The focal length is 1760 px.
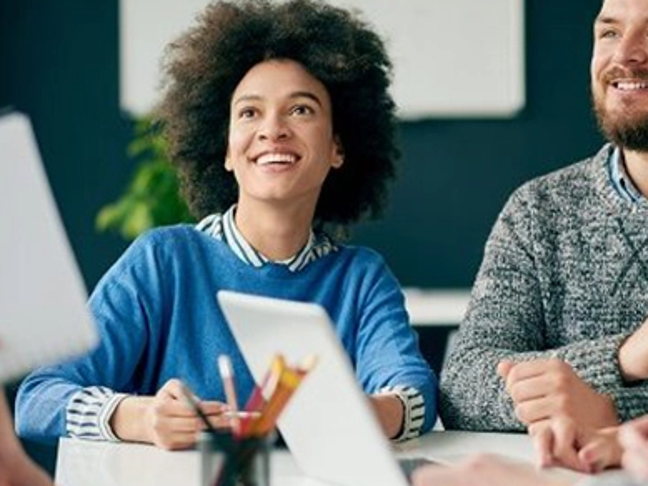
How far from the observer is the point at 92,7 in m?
6.09

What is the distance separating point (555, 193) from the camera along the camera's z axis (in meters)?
3.02

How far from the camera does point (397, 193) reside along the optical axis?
6038mm

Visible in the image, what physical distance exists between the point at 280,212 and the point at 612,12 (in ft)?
2.28

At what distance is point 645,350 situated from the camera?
2.47 metres

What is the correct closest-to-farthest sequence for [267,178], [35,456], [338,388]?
[338,388] < [267,178] < [35,456]

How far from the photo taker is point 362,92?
10.2ft

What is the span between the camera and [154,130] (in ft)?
18.7

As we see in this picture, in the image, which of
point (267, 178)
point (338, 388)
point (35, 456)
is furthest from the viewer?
point (35, 456)

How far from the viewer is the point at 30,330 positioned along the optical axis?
1.50 m

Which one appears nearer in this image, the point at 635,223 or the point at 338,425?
the point at 338,425

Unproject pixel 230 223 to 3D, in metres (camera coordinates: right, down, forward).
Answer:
(-0.16, -0.03, 2.94)

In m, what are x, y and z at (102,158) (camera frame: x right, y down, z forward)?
(-0.76, -0.29, 6.12)

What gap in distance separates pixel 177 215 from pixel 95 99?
860 millimetres

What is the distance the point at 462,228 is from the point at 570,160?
442 millimetres

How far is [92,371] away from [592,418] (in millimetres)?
814

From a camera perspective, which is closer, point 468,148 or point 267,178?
point 267,178

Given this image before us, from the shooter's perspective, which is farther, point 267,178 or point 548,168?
point 548,168

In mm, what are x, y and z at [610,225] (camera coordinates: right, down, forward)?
(486, -30, 2967)

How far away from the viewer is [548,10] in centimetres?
603

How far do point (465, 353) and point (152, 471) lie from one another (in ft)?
2.48

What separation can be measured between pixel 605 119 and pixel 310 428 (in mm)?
1277

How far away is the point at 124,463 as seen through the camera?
226 cm
